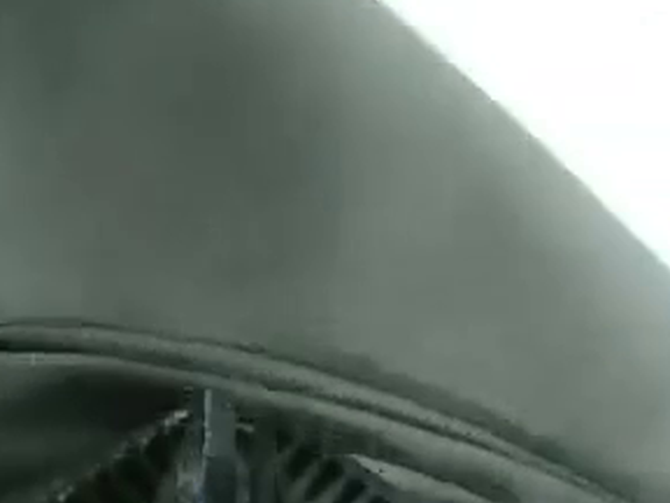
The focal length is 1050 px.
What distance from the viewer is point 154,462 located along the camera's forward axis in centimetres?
11.7

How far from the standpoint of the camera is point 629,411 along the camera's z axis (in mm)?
139

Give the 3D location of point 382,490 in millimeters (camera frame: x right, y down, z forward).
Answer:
(5, 25, 111)

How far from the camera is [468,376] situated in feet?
0.450

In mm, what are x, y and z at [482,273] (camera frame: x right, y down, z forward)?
(19, 3, 135)

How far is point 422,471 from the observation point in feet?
0.451

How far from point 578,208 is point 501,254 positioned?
0.012 m

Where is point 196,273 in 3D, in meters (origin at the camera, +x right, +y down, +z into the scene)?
(-0.018, 0.003, 0.132)

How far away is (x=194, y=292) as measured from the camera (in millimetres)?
132

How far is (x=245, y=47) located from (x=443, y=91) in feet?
0.083

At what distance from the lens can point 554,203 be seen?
0.445ft

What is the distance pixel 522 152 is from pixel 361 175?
0.82 inches

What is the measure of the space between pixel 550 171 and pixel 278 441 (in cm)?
4.9

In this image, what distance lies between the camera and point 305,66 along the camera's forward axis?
5.09 inches

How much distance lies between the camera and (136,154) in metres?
0.130

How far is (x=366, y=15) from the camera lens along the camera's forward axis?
0.131 meters
